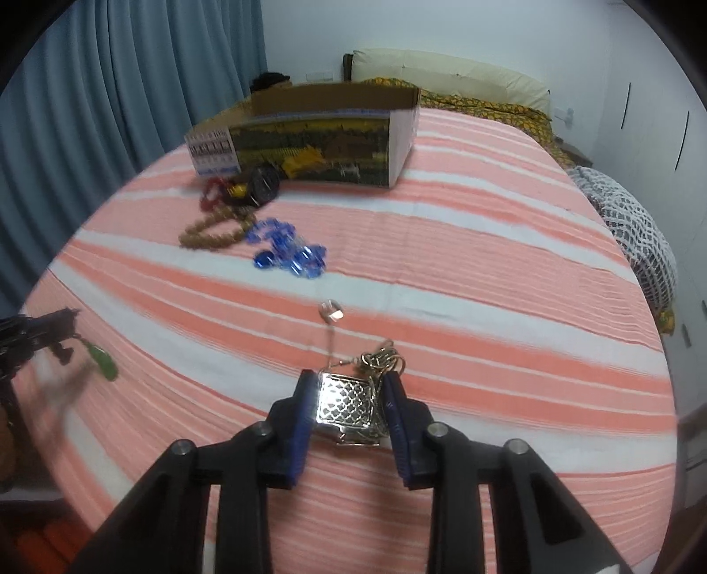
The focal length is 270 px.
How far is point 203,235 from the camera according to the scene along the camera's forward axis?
226 millimetres

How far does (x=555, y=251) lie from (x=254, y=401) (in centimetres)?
27.8

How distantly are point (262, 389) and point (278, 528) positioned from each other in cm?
7.8

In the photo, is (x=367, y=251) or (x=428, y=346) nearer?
(x=428, y=346)

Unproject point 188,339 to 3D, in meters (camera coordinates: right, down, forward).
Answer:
(-0.111, 0.024, 0.165)

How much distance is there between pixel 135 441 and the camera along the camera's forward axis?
116mm

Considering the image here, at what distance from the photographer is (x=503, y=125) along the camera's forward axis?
50.8 cm

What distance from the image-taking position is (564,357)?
0.451ft

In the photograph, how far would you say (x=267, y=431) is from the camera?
7.6 cm

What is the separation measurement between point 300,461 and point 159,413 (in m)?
0.12

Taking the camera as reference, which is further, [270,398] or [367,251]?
[367,251]

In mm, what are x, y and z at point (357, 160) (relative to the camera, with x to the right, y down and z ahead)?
(9, -148, 250)

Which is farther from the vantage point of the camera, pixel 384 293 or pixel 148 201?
pixel 148 201

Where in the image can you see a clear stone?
(332, 311)

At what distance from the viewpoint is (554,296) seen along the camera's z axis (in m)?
0.17

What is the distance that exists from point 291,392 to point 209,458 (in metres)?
0.08

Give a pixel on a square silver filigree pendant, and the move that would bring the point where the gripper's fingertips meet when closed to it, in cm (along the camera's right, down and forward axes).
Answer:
(347, 404), offset (-0.1, 1.3, 0.1)

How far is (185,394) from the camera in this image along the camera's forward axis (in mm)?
139

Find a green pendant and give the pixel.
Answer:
(104, 364)

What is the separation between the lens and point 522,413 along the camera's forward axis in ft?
0.40
